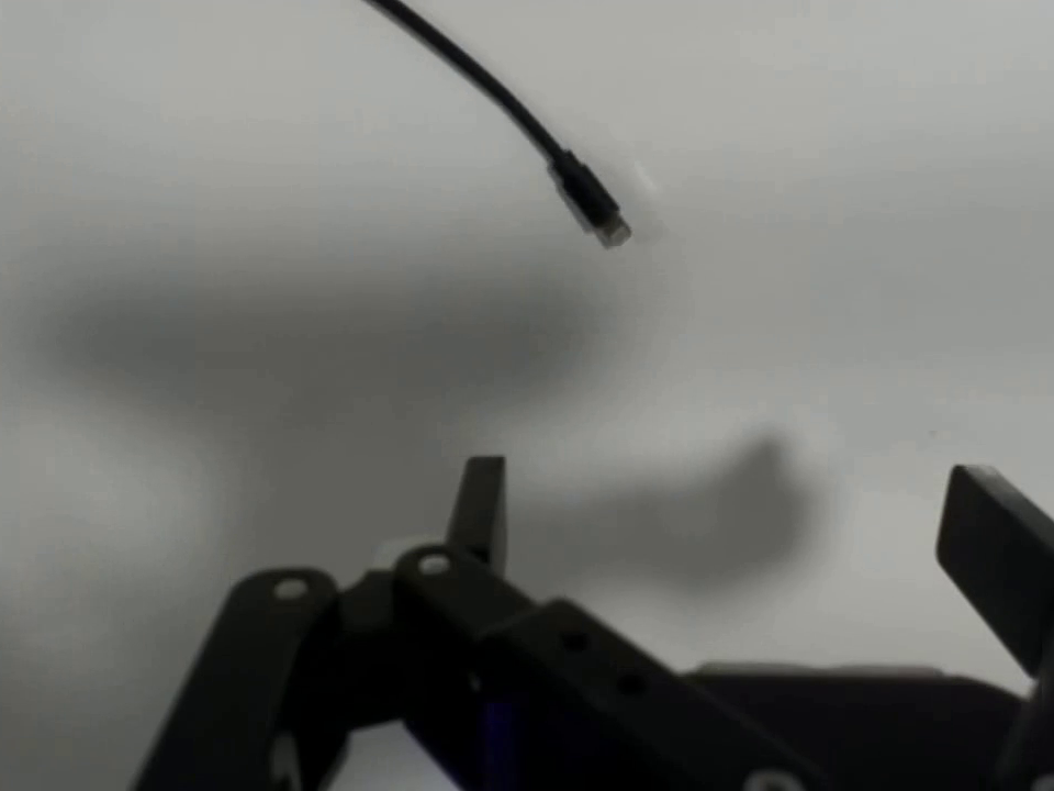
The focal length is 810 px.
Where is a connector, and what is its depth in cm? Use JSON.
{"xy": [594, 204], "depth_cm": 20.1}
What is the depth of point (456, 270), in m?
0.219
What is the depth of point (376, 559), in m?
0.254
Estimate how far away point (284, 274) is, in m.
0.224
